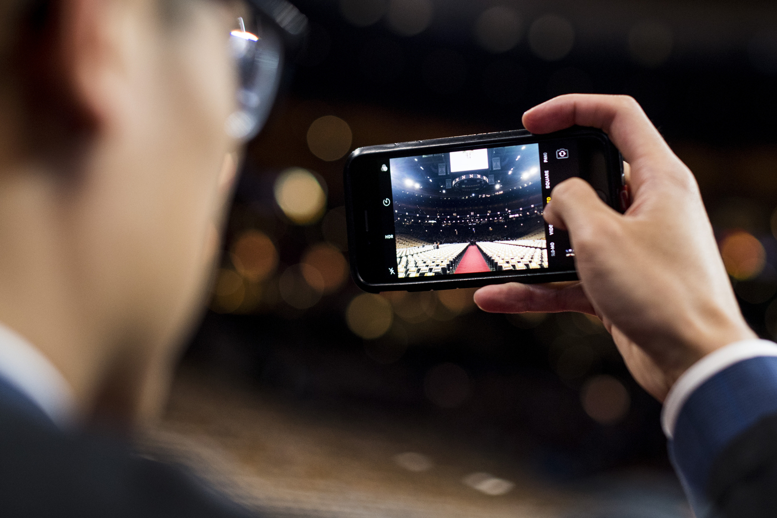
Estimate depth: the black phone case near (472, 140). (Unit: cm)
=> 27.2cm
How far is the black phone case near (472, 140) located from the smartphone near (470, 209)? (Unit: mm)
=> 34mm
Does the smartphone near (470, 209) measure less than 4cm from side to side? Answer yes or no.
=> no
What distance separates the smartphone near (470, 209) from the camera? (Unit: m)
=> 0.273m
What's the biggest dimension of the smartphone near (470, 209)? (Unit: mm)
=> 139mm
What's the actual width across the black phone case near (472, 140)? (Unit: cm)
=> 7.4cm
